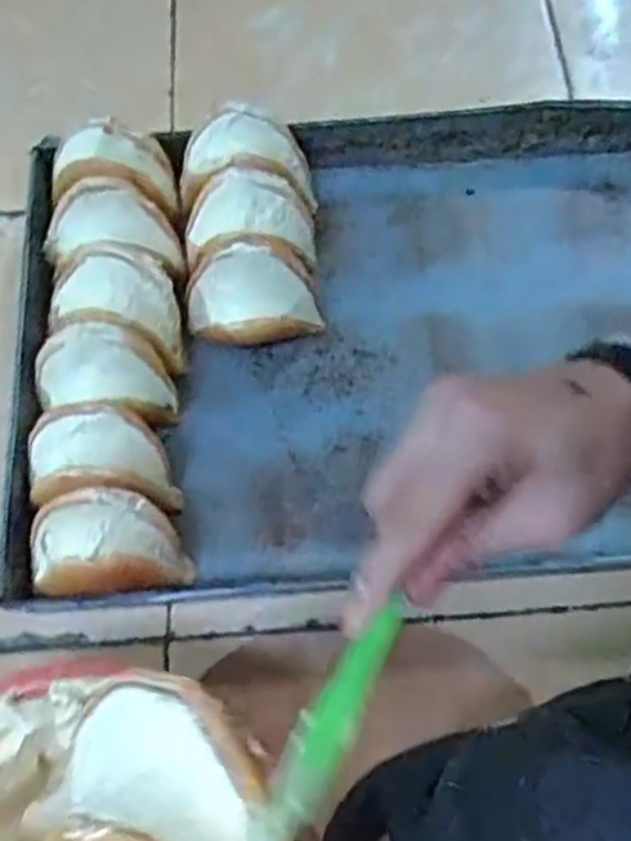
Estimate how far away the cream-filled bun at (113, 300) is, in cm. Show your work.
Edges: (54, 279), (182, 325)
Physical size: about 11.2 cm
Apparent size = sqrt((182 - 54)^2 + (325 - 279)^2) = 136 px
Focal length: about 830 px
Distance from the camera = focal length * physical size / apparent size = 830 * 11.2 / 136 = 68.4 cm
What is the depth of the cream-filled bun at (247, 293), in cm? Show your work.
Edges: (186, 296), (316, 296)
Physical size: about 10.8 cm
Apparent size = 316 - 186 = 130 px
Distance from the camera = focal length * physical size / apparent size = 830 * 10.8 / 130 = 69.0 cm
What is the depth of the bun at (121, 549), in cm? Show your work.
Edges: (30, 561), (192, 562)
Physical size: about 11.9 cm
Apparent size = sqrt((192 - 30)^2 + (562 - 561)^2) = 162 px
Distance from the camera = focal length * physical size / apparent size = 830 * 11.9 / 162 = 61.0 cm
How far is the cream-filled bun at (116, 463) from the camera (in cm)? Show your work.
Edges: (28, 456), (169, 461)
Physical size: about 10.9 cm
Apparent size = sqrt((169 - 28)^2 + (461 - 456)^2) = 141 px
Distance from the camera = focal length * physical size / apparent size = 830 * 10.9 / 141 = 64.2 cm
